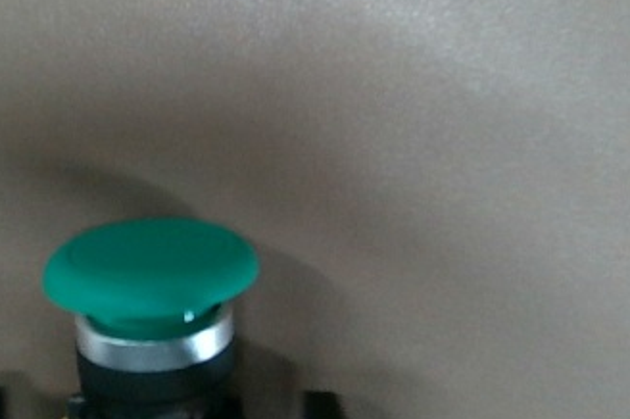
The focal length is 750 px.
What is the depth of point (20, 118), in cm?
15.1
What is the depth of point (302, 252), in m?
0.153
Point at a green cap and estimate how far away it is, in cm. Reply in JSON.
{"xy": [150, 277], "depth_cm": 12.3}
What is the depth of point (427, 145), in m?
0.148
